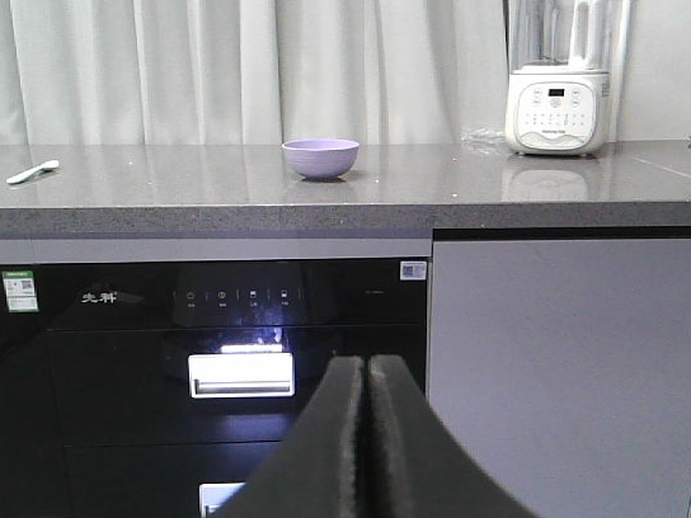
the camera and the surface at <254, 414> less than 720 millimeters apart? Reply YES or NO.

NO

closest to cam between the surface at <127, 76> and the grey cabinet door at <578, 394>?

The grey cabinet door at <578, 394> is the nearer one.

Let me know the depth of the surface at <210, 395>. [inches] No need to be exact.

I'd estimate 41 inches.

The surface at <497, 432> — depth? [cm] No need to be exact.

Its depth is about 105 centimeters.

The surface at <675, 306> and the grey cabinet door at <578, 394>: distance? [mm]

Close to 205 millimeters.

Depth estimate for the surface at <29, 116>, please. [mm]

Roughly 1512 millimeters.

